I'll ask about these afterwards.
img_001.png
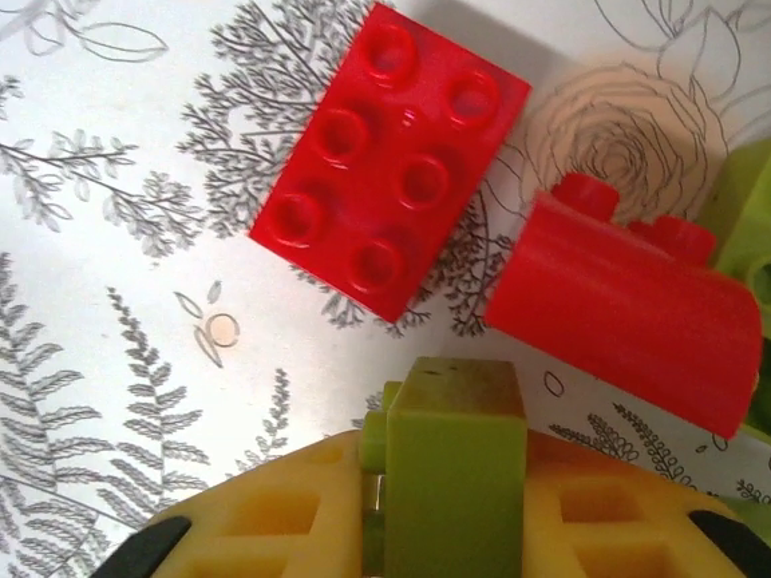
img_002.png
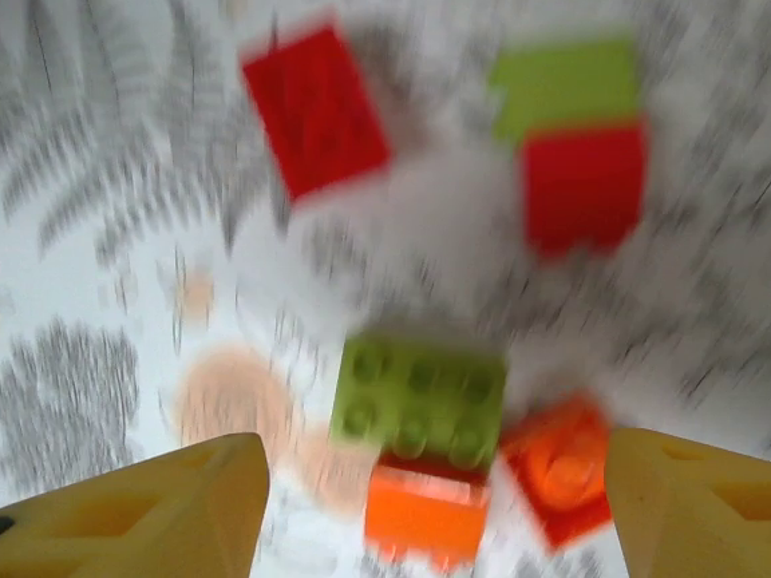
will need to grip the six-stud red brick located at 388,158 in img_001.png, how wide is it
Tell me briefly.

I'd put it at 31 millimeters.

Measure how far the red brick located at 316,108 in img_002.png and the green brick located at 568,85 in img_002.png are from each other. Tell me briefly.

About 73 millimeters, straight-line.

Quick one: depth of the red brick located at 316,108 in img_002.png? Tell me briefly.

The camera is 149 millimeters from the red brick located at 316,108 in img_002.png.

